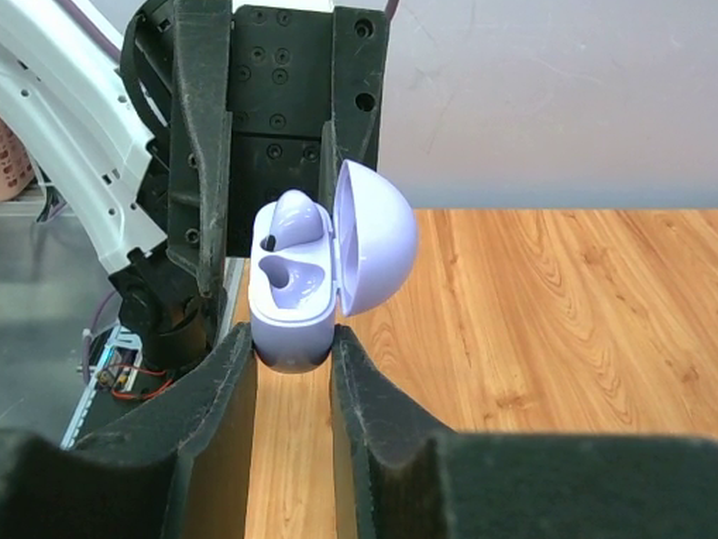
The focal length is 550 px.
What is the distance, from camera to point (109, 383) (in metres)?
0.527

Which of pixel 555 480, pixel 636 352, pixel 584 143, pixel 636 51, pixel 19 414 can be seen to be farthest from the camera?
pixel 584 143

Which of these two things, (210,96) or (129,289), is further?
(129,289)

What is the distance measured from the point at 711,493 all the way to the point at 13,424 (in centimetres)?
58.3

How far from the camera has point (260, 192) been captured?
21.9cm

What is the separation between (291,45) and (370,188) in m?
0.115

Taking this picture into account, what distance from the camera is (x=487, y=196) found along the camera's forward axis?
79.7cm

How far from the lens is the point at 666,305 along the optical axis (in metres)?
0.634

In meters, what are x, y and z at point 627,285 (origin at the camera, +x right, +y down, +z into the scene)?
(0.310, 0.019, 0.658)

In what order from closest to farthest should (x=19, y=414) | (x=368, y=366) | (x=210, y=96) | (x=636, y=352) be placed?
(x=368, y=366)
(x=210, y=96)
(x=19, y=414)
(x=636, y=352)

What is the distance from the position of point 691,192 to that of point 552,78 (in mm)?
282

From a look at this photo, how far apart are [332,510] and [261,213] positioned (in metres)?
0.365

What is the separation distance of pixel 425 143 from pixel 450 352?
0.306 metres

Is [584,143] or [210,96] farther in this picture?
[584,143]

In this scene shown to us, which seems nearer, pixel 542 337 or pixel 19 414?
pixel 19 414

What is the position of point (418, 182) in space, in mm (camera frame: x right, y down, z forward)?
(82, -123, 782)

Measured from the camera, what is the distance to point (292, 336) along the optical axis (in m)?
0.123

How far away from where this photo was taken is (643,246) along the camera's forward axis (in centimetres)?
71.8

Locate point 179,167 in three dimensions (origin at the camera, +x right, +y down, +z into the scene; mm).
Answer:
(-70, -40, 208)

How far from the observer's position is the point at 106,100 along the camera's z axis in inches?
13.46

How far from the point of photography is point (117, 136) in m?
0.347

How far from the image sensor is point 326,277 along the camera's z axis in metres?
0.129

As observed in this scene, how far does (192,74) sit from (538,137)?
63.4cm
